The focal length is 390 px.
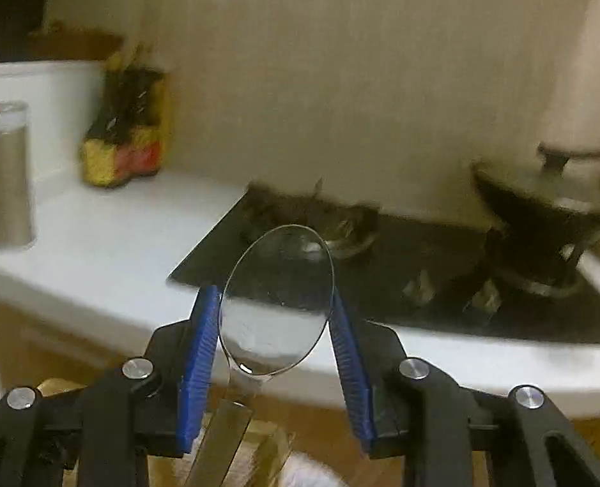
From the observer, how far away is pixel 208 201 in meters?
0.73

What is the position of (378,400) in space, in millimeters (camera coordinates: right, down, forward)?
(17, 34, 78)

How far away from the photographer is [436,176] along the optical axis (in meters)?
0.85

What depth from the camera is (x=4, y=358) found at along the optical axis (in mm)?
483

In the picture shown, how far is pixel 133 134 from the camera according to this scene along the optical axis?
2.336 feet

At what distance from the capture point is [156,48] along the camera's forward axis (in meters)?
0.81

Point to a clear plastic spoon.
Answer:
(275, 302)

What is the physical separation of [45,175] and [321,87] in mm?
598

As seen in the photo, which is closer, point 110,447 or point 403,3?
point 110,447

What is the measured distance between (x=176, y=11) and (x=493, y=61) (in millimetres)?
742

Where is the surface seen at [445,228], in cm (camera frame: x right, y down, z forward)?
(30.2, -2.7, 77.4)

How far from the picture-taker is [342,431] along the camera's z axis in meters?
0.41

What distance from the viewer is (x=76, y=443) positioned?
6.2 centimetres

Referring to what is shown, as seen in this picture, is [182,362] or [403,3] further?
[403,3]

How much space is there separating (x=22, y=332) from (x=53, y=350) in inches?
2.43

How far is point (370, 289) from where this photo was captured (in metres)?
0.51

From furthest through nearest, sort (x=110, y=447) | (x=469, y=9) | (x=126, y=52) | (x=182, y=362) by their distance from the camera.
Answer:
(x=126, y=52), (x=469, y=9), (x=182, y=362), (x=110, y=447)

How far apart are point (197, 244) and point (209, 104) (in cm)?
44.6
